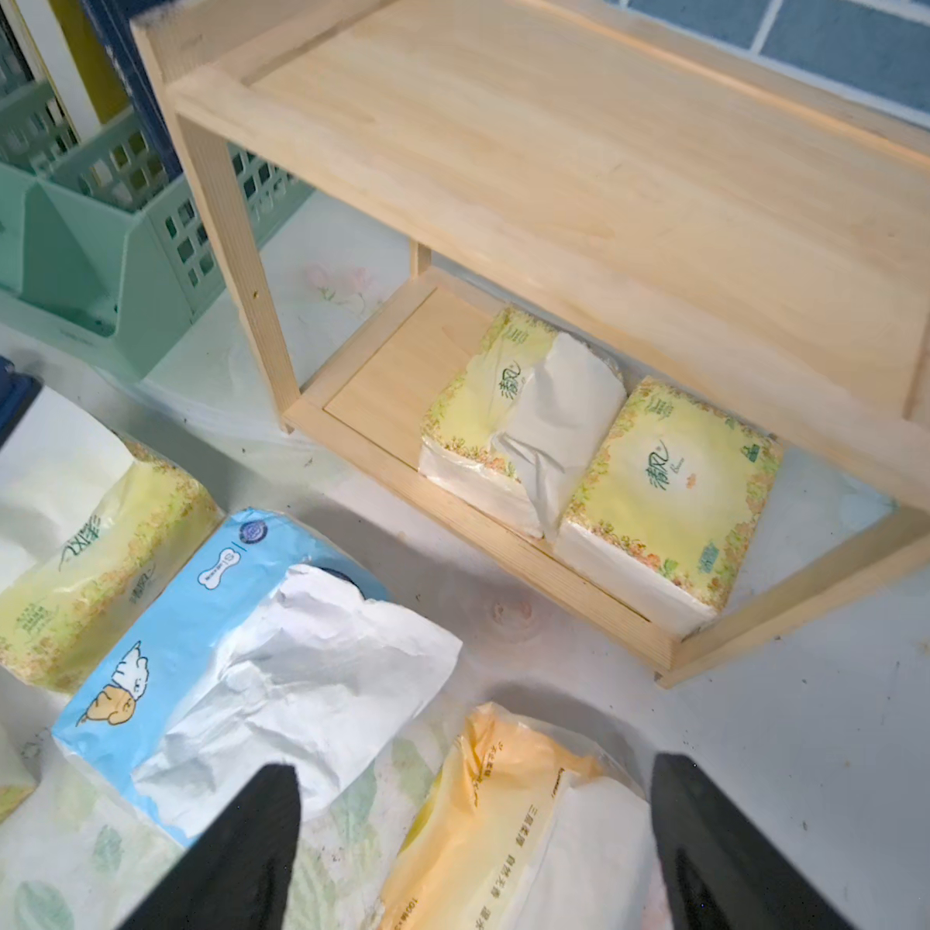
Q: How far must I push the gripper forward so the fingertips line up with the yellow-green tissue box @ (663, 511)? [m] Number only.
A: 0.195
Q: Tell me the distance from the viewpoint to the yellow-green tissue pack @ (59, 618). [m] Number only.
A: 0.270
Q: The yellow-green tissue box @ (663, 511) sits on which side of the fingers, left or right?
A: right
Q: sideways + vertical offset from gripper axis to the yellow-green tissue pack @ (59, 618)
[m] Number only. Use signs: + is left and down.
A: (+0.211, +0.091)
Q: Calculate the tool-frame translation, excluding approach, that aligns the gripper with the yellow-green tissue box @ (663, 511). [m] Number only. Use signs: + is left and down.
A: (-0.111, +0.058)
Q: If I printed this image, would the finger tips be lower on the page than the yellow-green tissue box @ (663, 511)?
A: yes
